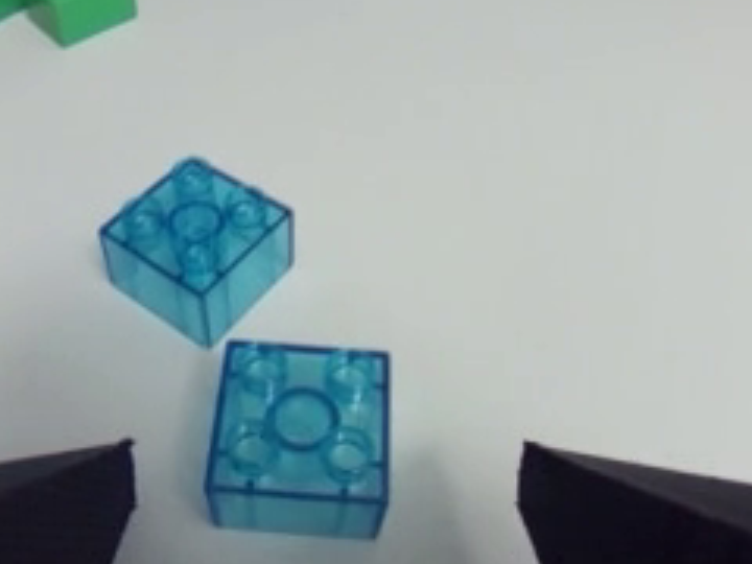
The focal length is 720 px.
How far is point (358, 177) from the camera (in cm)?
19.5
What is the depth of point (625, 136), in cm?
21.6
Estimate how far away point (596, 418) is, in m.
0.149
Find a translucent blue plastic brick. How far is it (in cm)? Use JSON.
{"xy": [296, 474], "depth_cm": 11.8}
